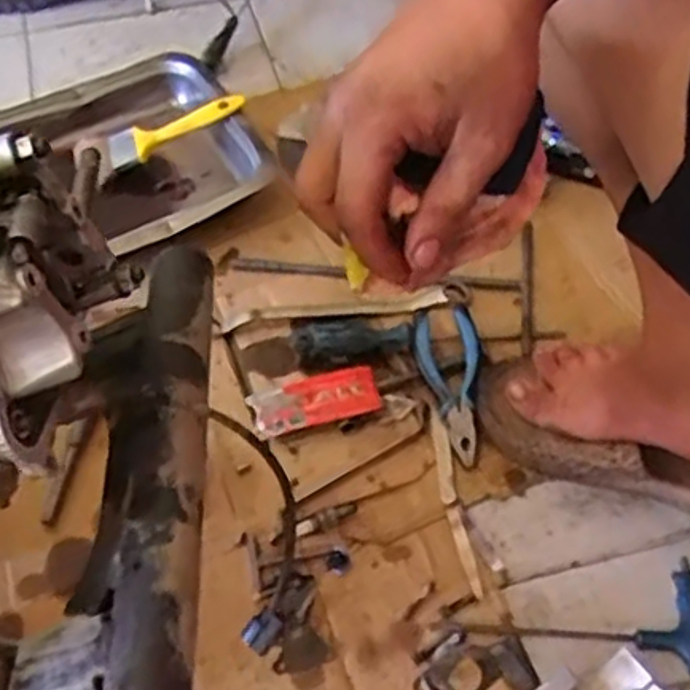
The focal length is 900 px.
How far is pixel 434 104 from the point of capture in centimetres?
38.1

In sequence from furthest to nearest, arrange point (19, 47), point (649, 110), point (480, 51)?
point (19, 47) > point (649, 110) > point (480, 51)

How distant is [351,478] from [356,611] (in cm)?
11.5

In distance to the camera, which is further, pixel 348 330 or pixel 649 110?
pixel 348 330

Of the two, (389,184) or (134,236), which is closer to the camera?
(389,184)

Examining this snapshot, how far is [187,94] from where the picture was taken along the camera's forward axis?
1146mm

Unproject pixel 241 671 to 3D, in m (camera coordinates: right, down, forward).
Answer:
(-0.077, 0.244, 0.669)

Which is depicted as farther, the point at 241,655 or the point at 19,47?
the point at 19,47

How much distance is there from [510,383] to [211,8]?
832 mm

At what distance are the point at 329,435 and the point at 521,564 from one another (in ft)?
0.645

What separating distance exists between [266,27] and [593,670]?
3.188 feet

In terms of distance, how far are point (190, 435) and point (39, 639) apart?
116 millimetres

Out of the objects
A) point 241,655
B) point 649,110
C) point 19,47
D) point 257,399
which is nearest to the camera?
point 649,110

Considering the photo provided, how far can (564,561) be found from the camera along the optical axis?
0.734m

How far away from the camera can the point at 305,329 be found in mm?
853

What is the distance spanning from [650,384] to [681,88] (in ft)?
0.835

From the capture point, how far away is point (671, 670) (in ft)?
2.181

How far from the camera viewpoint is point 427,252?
41.0cm

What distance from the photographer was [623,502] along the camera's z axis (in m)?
0.763

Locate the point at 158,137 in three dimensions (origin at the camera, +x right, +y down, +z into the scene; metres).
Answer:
(-0.216, -0.240, 1.042)

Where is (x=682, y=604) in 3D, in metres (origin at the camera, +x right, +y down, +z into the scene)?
(0.260, 0.200, 0.697)

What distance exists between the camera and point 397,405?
81.8cm

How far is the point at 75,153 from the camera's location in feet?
3.459
